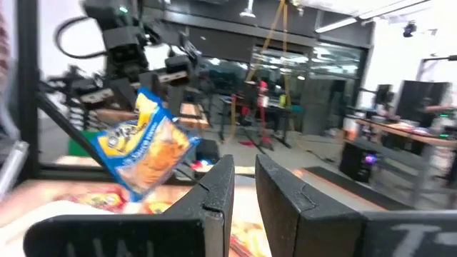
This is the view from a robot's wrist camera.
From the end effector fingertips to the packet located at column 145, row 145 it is 9.0 inches.
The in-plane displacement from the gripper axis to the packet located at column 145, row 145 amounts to 4.7 inches left and 2.9 inches down.
